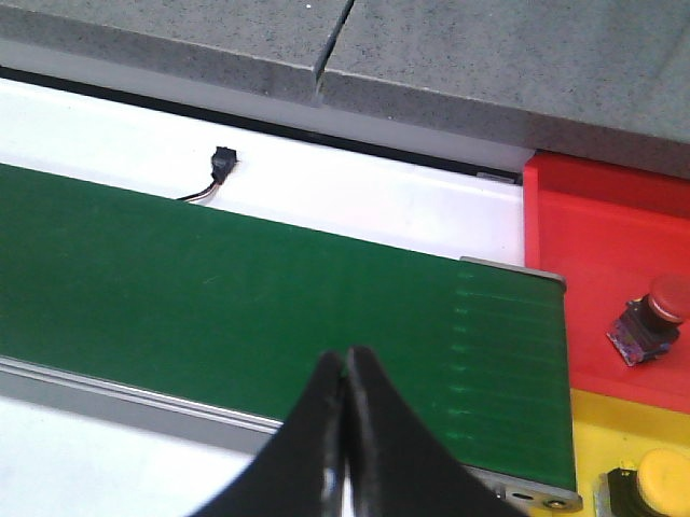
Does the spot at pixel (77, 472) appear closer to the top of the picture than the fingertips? no
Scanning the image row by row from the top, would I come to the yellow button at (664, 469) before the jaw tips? no
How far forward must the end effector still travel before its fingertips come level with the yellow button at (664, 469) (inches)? ~5.6 in
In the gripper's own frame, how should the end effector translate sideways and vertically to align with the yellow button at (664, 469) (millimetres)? 179 mm right and 155 mm down
